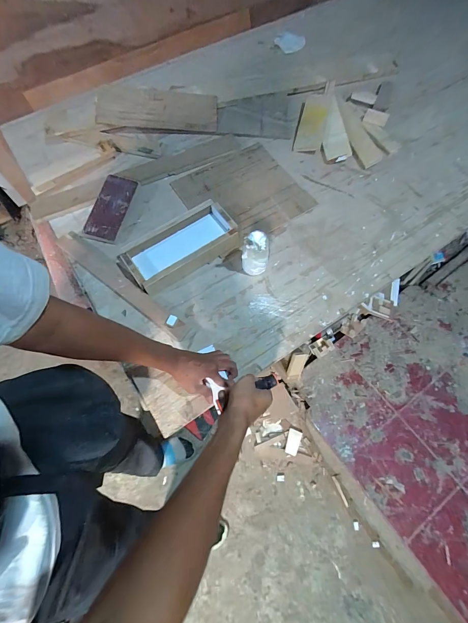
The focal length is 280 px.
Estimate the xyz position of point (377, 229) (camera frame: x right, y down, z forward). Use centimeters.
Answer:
(38.8, -22.0, 76.4)

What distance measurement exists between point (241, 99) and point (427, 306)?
114.6cm

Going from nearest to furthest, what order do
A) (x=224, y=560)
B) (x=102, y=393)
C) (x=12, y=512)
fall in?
1. (x=12, y=512)
2. (x=102, y=393)
3. (x=224, y=560)

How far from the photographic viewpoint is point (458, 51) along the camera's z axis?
3.322 ft

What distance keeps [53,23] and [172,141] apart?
74.3 centimetres

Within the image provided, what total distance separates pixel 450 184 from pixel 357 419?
2.821ft

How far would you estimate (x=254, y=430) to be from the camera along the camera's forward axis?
1.216 metres

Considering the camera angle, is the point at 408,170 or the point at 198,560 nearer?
the point at 198,560

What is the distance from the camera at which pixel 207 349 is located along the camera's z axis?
24.71 inches

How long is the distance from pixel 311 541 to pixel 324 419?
43.7cm

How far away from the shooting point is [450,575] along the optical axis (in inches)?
35.76

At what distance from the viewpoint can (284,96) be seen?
94.0 centimetres

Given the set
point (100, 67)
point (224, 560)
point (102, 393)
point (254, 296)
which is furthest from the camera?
point (100, 67)

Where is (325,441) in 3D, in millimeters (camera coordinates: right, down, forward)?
(354, 504, 1098)

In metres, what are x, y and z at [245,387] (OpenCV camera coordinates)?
(0.019, 0.123, 0.456)

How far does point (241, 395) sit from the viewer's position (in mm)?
440

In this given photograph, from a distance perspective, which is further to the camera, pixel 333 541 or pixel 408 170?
pixel 333 541

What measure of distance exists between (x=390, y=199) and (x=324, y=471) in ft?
3.322

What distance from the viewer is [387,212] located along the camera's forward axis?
2.568 feet

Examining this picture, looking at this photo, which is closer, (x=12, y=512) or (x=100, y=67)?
(x=12, y=512)

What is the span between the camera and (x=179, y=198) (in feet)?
2.655

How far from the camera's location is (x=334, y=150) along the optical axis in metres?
0.836

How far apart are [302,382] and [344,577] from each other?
68.4 centimetres
